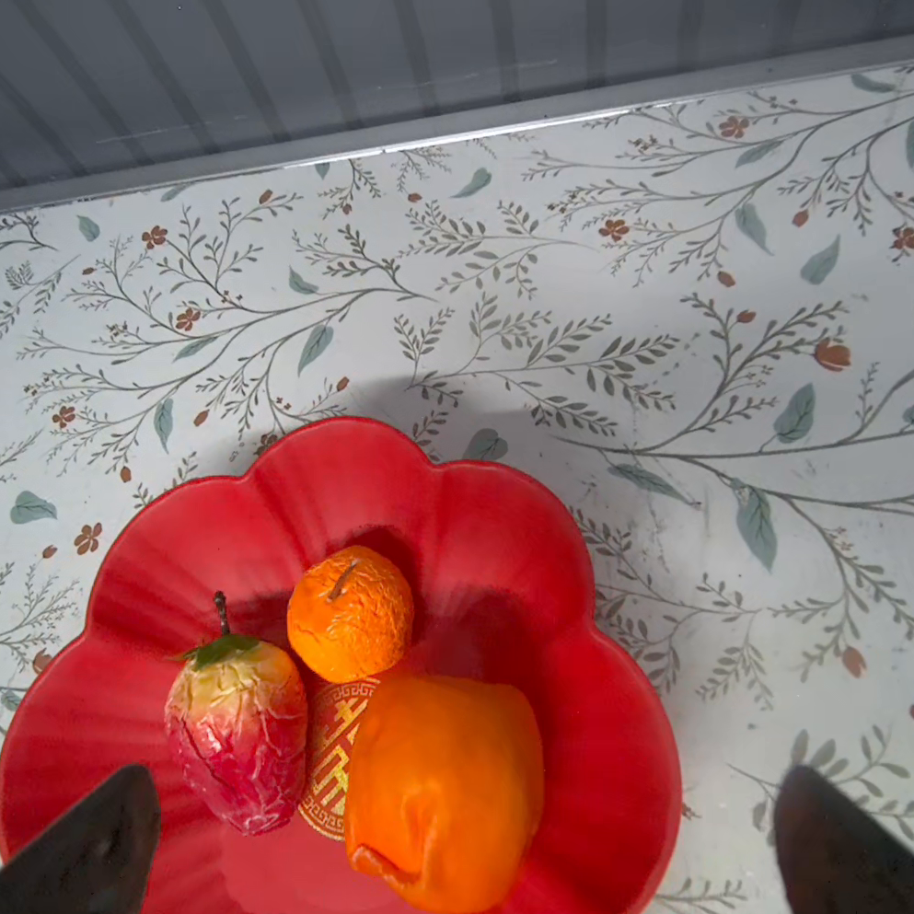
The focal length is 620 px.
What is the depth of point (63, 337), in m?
0.395
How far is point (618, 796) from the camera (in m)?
0.212
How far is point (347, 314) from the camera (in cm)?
35.8
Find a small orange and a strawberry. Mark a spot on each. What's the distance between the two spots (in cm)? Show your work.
Small orange: at (349, 617), depth ≈ 24.7 cm
Strawberry: at (238, 705), depth ≈ 23.6 cm
Gap across the image ≈ 4.9 cm
Depth gap = 24.7 - 23.6 = 1.1 cm
Distance = √(gap across the image² + depth gap²) = √(4.9² + 1.1²) = 5.0 cm
